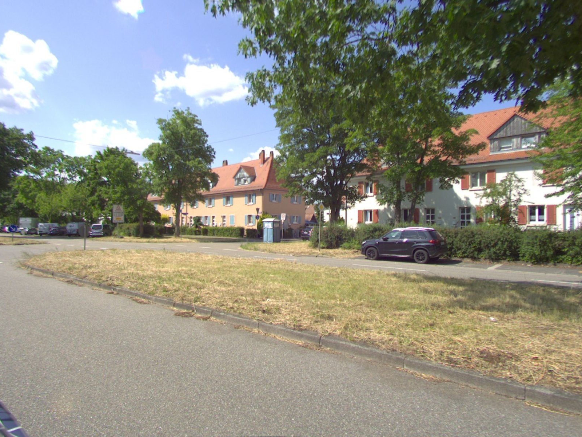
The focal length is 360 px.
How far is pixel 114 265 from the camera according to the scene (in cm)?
1265

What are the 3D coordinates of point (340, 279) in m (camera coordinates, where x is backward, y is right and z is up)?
(-9.42, 1.26, -1.53)

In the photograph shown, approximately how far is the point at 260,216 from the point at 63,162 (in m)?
49.8

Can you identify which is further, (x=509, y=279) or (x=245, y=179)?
(x=245, y=179)

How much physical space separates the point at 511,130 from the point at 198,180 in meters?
28.3

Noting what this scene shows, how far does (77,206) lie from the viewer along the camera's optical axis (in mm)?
63934

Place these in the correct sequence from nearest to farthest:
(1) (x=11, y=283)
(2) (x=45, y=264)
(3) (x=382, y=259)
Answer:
(1) (x=11, y=283) < (2) (x=45, y=264) < (3) (x=382, y=259)

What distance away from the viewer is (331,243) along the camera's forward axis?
2301cm

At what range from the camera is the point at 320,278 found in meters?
9.52

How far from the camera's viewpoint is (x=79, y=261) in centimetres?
1443

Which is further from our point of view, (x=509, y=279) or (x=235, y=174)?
(x=235, y=174)

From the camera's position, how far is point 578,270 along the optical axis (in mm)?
15464

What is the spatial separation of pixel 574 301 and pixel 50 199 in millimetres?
82840

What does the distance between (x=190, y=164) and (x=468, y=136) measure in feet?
87.2

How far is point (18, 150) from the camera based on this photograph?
4524 centimetres

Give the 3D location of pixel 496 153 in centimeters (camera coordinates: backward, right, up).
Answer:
(-2920, 1600, 490)

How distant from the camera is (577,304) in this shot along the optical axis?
6.46 metres

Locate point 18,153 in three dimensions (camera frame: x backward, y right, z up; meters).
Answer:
(-44.92, -35.14, 8.10)

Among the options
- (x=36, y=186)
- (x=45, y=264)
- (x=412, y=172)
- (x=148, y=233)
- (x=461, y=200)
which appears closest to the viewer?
(x=45, y=264)

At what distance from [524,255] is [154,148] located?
33.8 metres

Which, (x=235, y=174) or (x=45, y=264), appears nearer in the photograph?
(x=45, y=264)

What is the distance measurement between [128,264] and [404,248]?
40.1 feet

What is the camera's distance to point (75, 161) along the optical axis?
72395 mm
